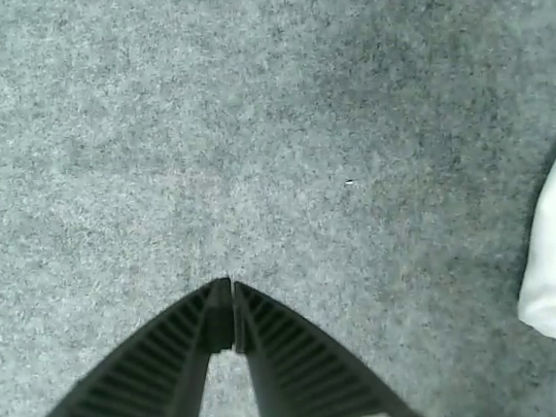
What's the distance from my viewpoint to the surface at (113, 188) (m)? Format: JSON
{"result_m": 0.232}

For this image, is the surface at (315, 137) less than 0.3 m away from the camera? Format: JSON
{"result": true}

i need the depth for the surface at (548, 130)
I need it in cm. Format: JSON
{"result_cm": 22.8}

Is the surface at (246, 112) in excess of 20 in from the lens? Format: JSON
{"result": false}

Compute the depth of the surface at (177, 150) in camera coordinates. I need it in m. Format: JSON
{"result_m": 0.228}

